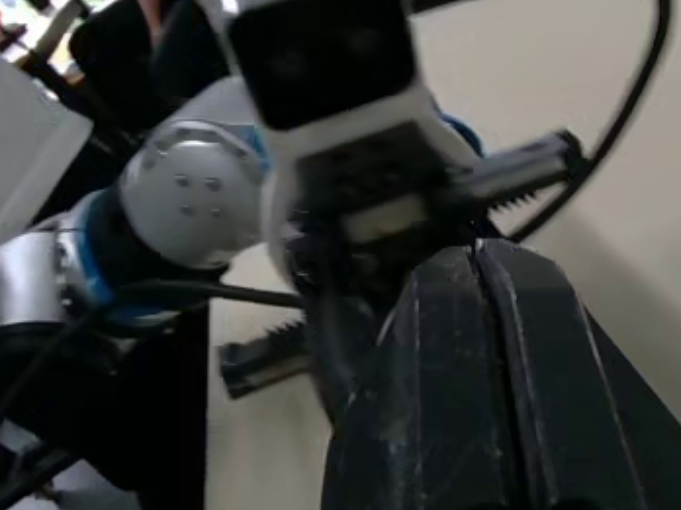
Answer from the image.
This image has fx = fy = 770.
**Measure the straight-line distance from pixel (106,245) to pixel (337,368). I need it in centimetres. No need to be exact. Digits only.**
20

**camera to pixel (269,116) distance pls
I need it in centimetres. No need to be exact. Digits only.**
18

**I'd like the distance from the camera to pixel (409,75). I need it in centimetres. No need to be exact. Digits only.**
18

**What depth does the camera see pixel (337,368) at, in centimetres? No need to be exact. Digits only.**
18

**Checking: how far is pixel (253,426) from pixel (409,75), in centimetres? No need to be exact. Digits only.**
26

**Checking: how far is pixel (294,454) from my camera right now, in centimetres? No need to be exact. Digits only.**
36

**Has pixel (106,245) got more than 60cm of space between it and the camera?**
no

